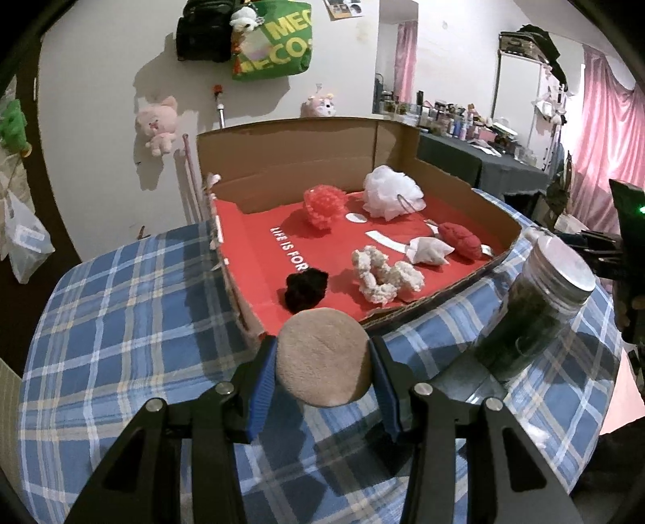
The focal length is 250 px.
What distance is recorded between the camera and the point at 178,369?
173 mm

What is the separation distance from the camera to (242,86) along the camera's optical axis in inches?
31.60

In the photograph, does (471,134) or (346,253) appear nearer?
(346,253)

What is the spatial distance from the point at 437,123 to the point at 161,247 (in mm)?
1447

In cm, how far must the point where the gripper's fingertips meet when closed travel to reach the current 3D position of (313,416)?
6.6

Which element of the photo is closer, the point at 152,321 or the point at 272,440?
the point at 272,440

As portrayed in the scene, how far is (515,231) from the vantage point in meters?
0.26

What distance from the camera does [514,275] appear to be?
284 mm

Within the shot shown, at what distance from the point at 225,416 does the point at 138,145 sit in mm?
1232

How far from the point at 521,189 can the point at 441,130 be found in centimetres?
60.9

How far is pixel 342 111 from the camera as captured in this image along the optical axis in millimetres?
1083

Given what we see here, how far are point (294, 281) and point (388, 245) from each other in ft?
0.49

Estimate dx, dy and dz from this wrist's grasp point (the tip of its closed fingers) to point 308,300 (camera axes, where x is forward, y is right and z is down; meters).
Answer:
(0.084, -0.013, -0.017)

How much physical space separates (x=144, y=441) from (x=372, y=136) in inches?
17.81

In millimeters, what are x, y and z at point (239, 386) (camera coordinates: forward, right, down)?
(80, -30, 39)

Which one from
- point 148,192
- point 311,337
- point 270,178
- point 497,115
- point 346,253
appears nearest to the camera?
point 311,337

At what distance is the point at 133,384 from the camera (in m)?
0.15

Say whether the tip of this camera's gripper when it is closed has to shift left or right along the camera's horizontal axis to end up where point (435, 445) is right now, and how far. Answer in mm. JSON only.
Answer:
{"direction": "right", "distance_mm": 31}

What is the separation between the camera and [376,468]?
0.13 meters

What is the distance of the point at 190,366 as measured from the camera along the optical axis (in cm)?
17.7

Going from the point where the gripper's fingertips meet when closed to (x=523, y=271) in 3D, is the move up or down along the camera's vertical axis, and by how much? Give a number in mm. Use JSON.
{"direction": "up", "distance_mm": 41}

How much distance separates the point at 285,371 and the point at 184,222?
1275mm

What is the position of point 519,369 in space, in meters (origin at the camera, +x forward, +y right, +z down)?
(0.144, 0.159, 0.073)

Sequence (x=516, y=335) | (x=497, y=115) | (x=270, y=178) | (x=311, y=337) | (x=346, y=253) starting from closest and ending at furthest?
(x=311, y=337)
(x=516, y=335)
(x=346, y=253)
(x=270, y=178)
(x=497, y=115)

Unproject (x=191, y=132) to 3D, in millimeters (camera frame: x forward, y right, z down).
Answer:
(843, -587, -655)

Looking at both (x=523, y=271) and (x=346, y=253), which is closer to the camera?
(x=523, y=271)

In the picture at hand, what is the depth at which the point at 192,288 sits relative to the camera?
0.798 feet
